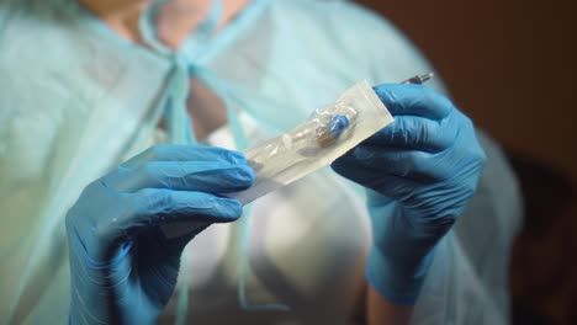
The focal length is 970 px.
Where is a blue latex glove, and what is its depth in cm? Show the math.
Position in the image: (412, 184)
Edge pixels: (392, 302), (427, 88)
Size in pixels = sqrt((427 - 392)**2 + (302 - 88)**2) = 217 px
True size ~ 15.9 cm
Depth = focal length * true size / size in pixels = 970 * 15.9 / 217 = 71.1 cm
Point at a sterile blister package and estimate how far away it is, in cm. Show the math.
Position in the image: (316, 140)
Edge pixels: (227, 196), (380, 100)
Size in pixels = sqrt((380 - 227)**2 + (196 - 100)**2) = 181 px
True size ~ 11.8 cm
Depth = focal length * true size / size in pixels = 970 * 11.8 / 181 = 63.2 cm
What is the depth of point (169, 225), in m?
0.656
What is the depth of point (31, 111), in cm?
77.7
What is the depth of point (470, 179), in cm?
73.8
